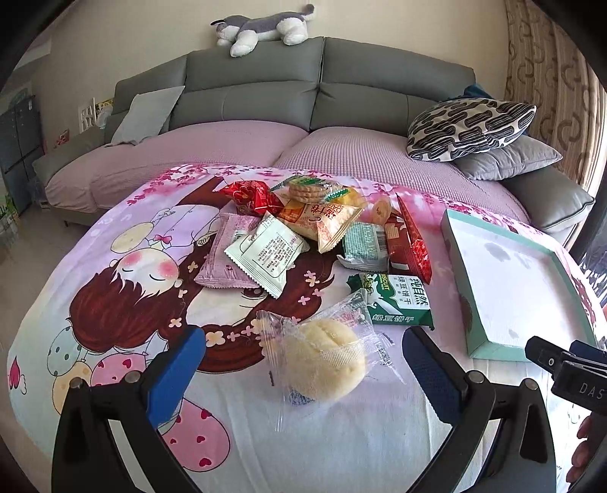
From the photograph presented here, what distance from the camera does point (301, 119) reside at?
879 millimetres

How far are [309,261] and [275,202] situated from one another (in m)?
0.09

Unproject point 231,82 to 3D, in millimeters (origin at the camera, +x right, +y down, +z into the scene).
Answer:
(-351, -877, 858)

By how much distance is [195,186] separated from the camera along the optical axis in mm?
357

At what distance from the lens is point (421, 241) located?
0.21 meters

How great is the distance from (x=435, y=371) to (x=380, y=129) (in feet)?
3.25

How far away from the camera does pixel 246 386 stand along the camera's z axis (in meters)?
0.15

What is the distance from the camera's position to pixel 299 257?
10.13 inches

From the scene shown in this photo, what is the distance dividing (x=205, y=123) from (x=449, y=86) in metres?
1.16

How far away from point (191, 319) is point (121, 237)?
0.18 metres

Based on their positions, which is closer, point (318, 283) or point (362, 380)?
point (362, 380)

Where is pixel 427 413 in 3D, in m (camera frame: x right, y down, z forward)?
(0.096, 0.117, 0.132)

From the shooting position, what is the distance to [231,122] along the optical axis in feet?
2.77

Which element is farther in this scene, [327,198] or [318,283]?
[327,198]

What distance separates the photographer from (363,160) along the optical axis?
1.602 feet

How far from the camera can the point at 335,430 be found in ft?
0.42

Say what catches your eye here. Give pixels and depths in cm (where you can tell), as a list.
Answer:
- clear-wrapped bun (323, 360)
- white sachet (265, 254): 21.4 cm
- purple packet (224, 258): 20.9 cm
- round crackers (303, 187): 25.3 cm
- red packets (411, 242): 21.7 cm
- cartoon-print cloth (113, 235): 25.4 cm
